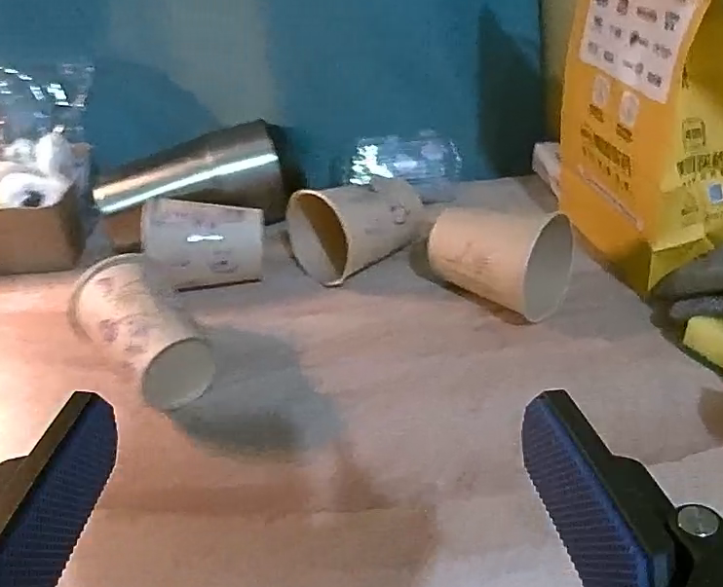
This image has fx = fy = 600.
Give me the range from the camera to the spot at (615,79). 37.3 centimeters
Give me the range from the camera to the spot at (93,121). 50.8 centimeters
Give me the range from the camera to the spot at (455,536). 25.9 centimeters
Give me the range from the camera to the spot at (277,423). 32.5 centimeters
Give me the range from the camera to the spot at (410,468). 29.4 centimeters
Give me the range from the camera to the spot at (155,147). 53.5 centimeters
